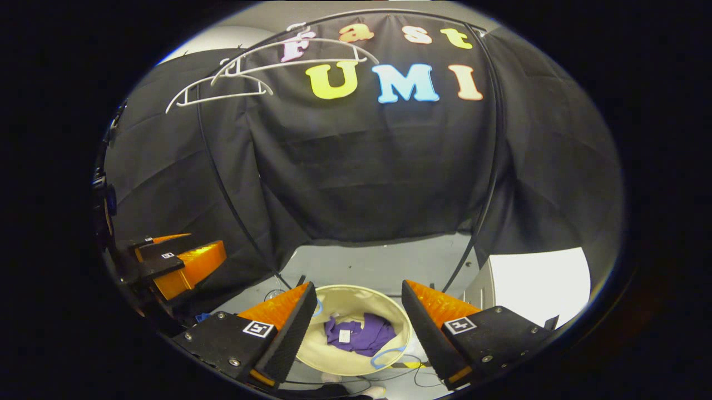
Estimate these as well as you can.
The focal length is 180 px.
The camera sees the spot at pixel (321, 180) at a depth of 109.4 cm.
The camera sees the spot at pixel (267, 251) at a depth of 114.3 cm.
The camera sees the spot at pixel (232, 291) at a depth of 86.7 cm.
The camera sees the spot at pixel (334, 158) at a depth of 100.4 cm.
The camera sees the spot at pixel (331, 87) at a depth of 78.9 cm.
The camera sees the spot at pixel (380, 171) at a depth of 101.4 cm.
